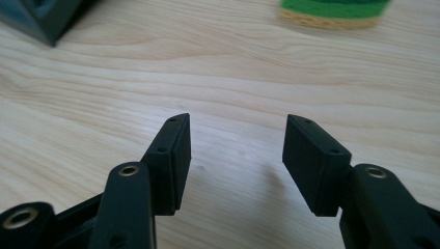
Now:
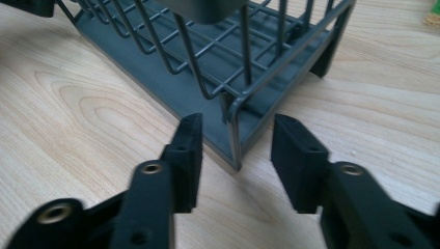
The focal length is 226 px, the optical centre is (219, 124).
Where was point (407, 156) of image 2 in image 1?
[255, 148]
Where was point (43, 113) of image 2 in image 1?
out of view
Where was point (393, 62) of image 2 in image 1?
[250, 54]
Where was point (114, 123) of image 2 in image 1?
out of view
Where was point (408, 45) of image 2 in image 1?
[264, 37]
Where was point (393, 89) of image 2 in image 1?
[248, 81]
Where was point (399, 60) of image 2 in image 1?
[255, 52]
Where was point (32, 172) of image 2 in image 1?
out of view
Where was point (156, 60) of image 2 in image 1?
out of view
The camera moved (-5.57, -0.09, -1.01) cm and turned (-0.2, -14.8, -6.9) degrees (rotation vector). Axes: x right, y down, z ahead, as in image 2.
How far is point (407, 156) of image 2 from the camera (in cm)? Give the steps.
Match in image 1: (255, 148)
Lens distortion: small
Corrected for the turn = (255, 148) rotated by (0.2, 14.8, 6.9) degrees = (315, 157)
Parallax in x = 315 − 407 = -92 px
Pixels from centre = 315 − 219 = 96 px
Depth = (focal length × move right − pixels from centre × move ahead) / parallax = (226 × (-5.57) − 96 × (-1.01)) / (-92) = (-1258.82 − (-96.96)) / (-92) = -1161.86 / (-92) = 12.6 cm
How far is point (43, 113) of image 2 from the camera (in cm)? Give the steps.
Match in image 1: out of view, so can't triangulate
Estimated depth ≈ 18.7 cm
